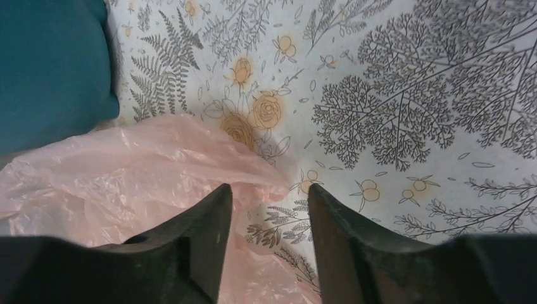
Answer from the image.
- Euclidean distance to the pink bag at (95, 187) from fingertips: 0.188m
